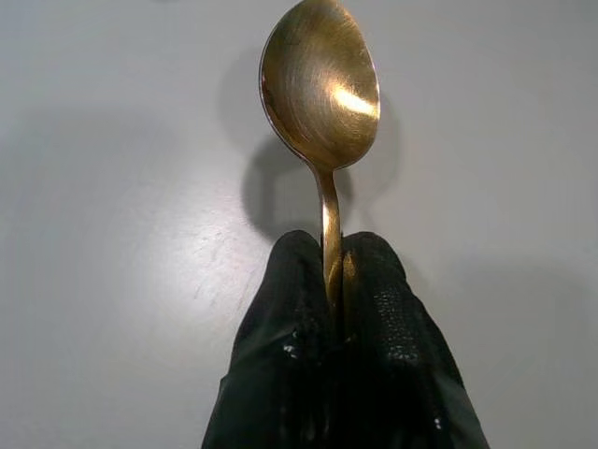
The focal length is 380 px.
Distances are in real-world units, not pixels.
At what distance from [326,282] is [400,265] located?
0.056ft

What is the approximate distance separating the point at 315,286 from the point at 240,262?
0.066 m

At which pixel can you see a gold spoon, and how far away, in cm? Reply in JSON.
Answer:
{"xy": [320, 89], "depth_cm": 11.8}

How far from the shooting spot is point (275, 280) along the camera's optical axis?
0.073 meters

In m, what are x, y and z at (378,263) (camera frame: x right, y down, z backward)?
(0.016, 0.009, -0.077)

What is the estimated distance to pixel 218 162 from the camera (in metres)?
0.144

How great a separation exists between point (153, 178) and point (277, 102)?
0.057 metres

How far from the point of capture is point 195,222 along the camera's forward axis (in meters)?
0.135

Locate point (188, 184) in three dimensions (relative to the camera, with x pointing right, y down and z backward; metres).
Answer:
(-0.041, -0.013, -0.139)

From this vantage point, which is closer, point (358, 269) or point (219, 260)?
point (358, 269)

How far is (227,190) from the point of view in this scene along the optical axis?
141mm

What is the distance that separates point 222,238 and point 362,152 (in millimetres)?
57

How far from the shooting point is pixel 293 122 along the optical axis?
0.114 metres

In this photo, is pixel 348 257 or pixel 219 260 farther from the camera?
pixel 219 260

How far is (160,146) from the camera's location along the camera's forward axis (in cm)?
14.3

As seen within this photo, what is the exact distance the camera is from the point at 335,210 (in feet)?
0.359

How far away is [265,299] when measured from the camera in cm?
6.9

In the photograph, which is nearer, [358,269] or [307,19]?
[358,269]
